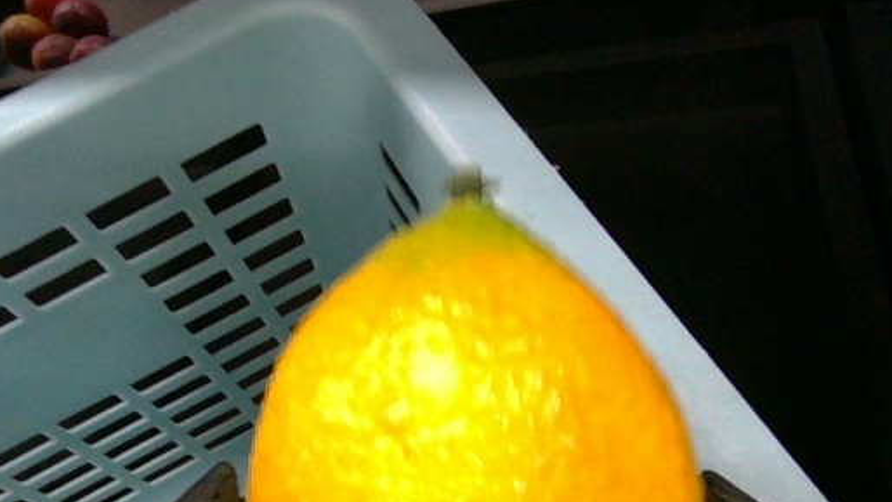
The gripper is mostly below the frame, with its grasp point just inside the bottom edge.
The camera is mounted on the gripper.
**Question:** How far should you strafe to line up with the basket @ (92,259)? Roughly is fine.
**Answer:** 11 cm left

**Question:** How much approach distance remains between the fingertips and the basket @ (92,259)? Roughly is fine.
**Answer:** 12 cm

